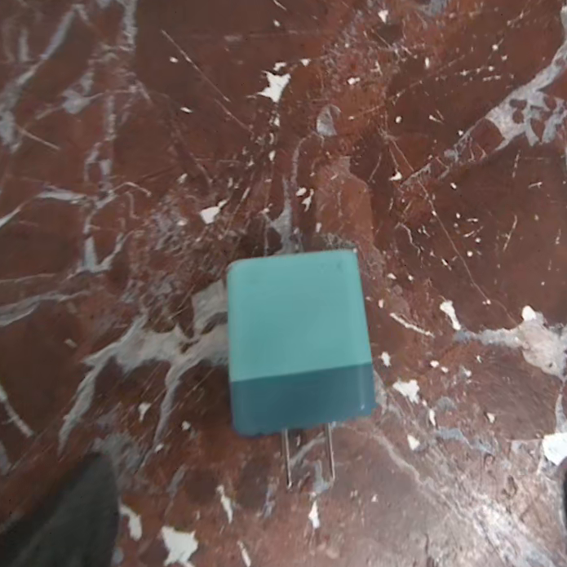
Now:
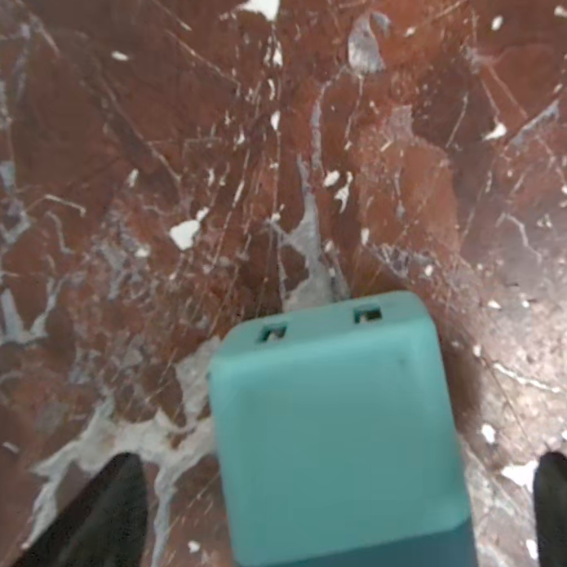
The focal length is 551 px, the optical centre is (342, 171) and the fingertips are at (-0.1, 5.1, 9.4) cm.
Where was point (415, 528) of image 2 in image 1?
[341, 362]
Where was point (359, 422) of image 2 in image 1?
[315, 300]
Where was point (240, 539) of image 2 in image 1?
[237, 365]
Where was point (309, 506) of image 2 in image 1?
[282, 346]
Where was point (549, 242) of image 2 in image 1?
[424, 242]
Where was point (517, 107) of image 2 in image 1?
[408, 164]
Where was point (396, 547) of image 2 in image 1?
[328, 373]
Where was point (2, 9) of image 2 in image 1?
[121, 76]
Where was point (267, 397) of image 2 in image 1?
[262, 278]
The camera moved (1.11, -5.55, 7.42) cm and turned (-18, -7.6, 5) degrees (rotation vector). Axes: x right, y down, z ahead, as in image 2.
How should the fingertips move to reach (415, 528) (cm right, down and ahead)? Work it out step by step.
Match in image 1: (341, 362)
Lens distortion: small
Corrected for the turn = (341, 362) rotated by (18, 7.6, -5) degrees = (422, 179)
Parallax in y = 179 - 528 = -349 px
Pixels from centre = 179 - 171 = 8 px
Depth = (focal length × move down - pixels from centre × move ahead) / parallax = (551 × (-5.55) - 8 × 7.42) / (-349) = (-3058.05 - 59.36) / (-349) = -3117.41 / (-349) = 8.9 cm
Right of the camera ≈ 1.2 cm
Down from the camera ≈ 5.4 cm
Offset = (right, down, depth) - fingertips = (1.2, 5.4, 8.9) - (-0.1, 5.1, 9.4) = (1.3, 0.3, -0.5) cm
Would closing now pinch that exact spot? yes
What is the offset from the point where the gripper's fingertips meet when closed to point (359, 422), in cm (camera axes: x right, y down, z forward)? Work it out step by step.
Match in image 1: (315, 300)
Lens distortion: small
Corrected for the turn = (315, 300) rotated by (18, 7.6, -5) degrees = (392, 123)
Parallax in y = 123 - 422 = -299 px
Pixels from centre = 123 - 171 = -48 px
Depth = (focal length × move down - pixels from centre × move ahead) / parallax = (551 × (-5.55) - (-48) × 7.42) / (-299) = (-3058.05 - (-356.16)) / (-299) = -2701.89 / (-299) = 9.0 cm
Right of the camera ≈ 0.3 cm
Down from the camera ≈ 3.9 cm
Offset = (right, down, depth) - fingertips = (0.3, 3.9, 9.0) - (-0.1, 5.1, 9.4) = (0.4, -1.2, -0.4) cm
Would closing now pinch that exact spot? maybe
